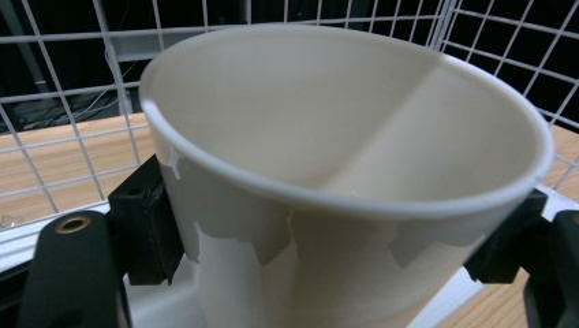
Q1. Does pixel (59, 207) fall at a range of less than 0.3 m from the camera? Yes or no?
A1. Yes

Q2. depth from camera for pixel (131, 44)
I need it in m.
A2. 1.442 m

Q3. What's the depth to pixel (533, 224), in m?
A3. 0.068 m

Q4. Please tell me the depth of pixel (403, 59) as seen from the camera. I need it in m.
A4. 0.073 m

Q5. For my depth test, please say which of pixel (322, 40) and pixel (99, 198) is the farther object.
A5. Pixel (99, 198)

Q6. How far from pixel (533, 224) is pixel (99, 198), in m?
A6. 0.226 m

